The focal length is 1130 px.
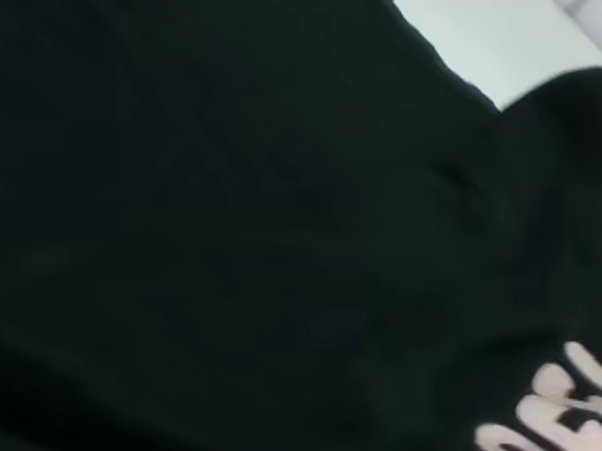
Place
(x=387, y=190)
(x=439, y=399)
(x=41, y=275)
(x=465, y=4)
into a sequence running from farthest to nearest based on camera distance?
(x=465, y=4), (x=387, y=190), (x=439, y=399), (x=41, y=275)

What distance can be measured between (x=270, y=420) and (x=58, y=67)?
0.472ft

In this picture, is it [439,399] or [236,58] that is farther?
[236,58]

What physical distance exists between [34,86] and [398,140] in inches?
7.42

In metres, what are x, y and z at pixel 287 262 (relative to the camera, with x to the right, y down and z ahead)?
(-0.005, 0.013, 0.385)

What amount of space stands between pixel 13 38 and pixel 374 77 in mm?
205

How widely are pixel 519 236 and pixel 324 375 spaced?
18.5cm

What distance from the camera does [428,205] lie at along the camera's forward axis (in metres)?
0.48

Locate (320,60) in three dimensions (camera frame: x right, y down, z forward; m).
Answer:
(0.009, -0.076, 0.517)

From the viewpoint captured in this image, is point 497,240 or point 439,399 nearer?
point 439,399

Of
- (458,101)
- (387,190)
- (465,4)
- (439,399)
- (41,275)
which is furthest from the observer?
(465,4)

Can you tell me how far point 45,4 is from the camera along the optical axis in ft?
1.33

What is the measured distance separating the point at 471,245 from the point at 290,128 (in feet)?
0.30

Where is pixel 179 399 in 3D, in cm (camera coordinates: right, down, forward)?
(-3.2, 4.6, 30.5)

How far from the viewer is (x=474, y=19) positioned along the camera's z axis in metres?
0.74

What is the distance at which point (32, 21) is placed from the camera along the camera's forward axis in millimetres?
393

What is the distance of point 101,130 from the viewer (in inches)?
14.69

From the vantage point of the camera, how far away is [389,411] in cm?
35.8

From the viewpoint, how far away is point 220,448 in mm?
302

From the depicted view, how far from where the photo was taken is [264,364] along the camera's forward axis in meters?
0.34

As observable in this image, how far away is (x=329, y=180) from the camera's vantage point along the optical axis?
44.4 centimetres

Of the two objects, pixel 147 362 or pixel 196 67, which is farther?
pixel 196 67

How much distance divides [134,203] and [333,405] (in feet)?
0.29
